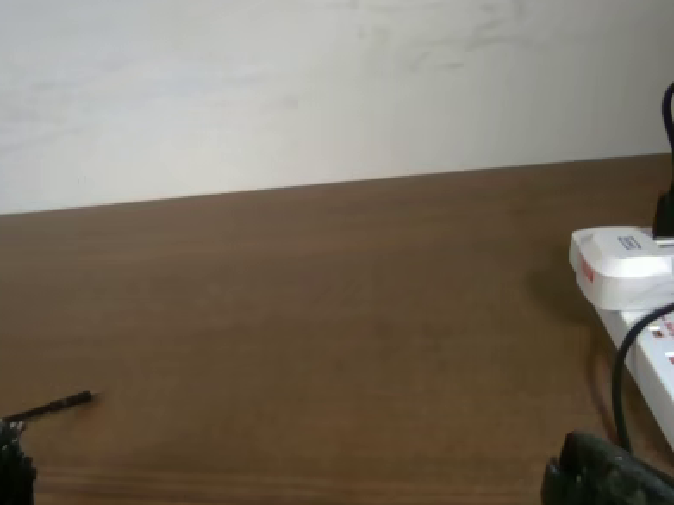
- the spot at column 381, row 273/the spot at column 2, row 118 closer to camera: the spot at column 381, row 273
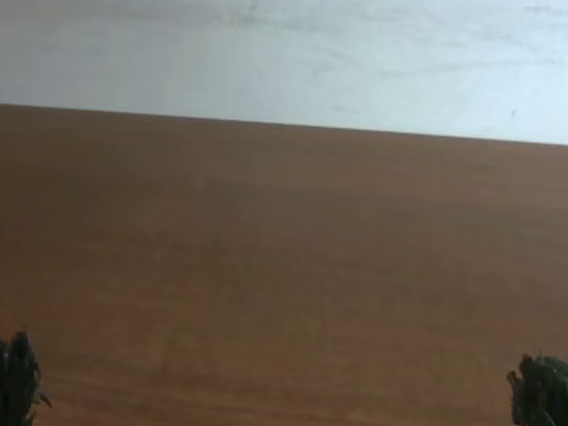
- the spot at column 99, row 384/the spot at column 381, row 144 closer to camera: the spot at column 99, row 384
